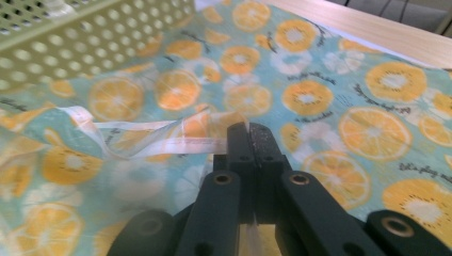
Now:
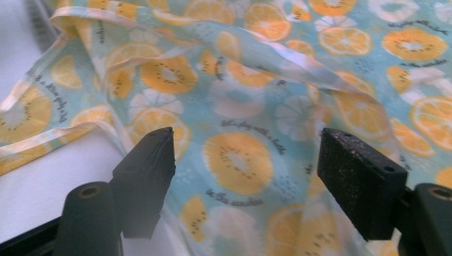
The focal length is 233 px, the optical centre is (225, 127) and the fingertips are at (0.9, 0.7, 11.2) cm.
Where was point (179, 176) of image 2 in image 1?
out of view
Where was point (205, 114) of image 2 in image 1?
[104, 202]
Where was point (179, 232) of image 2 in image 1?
out of view
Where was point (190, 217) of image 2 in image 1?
out of view
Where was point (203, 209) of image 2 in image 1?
out of view
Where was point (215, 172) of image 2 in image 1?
out of view
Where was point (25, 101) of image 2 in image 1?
out of view
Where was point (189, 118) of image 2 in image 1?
[86, 210]
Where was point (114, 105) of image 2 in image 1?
[6, 206]
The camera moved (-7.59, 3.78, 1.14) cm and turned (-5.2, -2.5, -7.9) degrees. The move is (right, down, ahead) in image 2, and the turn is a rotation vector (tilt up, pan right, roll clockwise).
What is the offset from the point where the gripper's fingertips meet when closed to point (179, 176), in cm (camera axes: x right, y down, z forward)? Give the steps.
Same point in image 1: out of view, so can't triangulate
Estimated depth ~ 14.0 cm
Right of the camera = (x - centre x) * depth / focal length = (179 - 225) * 14.0 / 233 = -2.8 cm
Down from the camera = (y - centre y) * depth / focal length = (176 - 127) * 14.0 / 233 = 2.9 cm
Offset = (right, down, depth) - fingertips = (-2.8, 2.9, 14.0) - (0.9, 0.7, 11.2) = (-3.7, 2.2, 2.8) cm
If I closed now, would that point be between the fingertips? no
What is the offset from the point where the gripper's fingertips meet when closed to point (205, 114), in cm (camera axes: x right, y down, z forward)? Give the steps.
Same point in image 1: (104, 202)
Lens distortion: small
Corrected for the turn = (104, 202) rotated by (5.2, 2.5, 7.9) degrees = (112, 162)
Shift in x = 112 - 205 = -93 px
Pixels from centre = 112 - 225 = -113 px
Depth = (focal length * move right - pixels from centre * move ahead) / shift = (233 * (-7.59) - (-113) * 1.14) / (-93) = (-1768.47 - (-128.82)) / (-93) = -1639.65 / (-93) = 17.6 cm
Right of the camera = (x - centre x) * depth / focal length = (205 - 225) * 17.6 / 233 = -1.5 cm
Down from the camera = (y - centre y) * depth / focal length = (114 - 127) * 17.6 / 233 = -1.0 cm
Offset = (right, down, depth) - fingertips = (-1.5, -1.0, 17.6) - (0.9, 0.7, 11.2) = (-2.4, -1.7, 6.4) cm
If I closed now, would that point be between the fingertips? no
